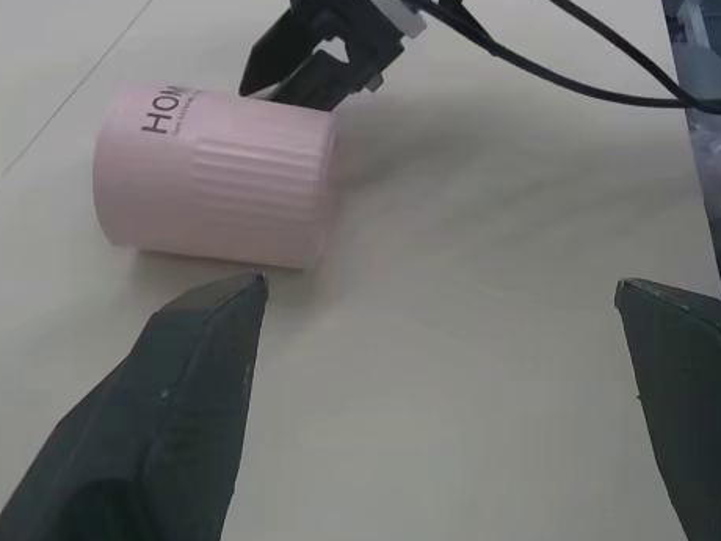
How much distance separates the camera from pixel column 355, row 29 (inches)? Approximately 11.6 inches.
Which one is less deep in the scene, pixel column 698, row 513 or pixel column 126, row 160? Pixel column 698, row 513.
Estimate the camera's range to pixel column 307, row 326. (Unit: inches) Approximately 10.7 inches.
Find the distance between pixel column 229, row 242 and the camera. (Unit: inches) Approximately 10.8 inches.
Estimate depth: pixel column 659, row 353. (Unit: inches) Approximately 3.3 inches.
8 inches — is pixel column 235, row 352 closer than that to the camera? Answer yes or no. Yes.
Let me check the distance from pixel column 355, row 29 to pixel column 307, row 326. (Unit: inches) Approximately 5.6 inches.
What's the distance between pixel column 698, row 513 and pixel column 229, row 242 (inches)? Approximately 8.9 inches.
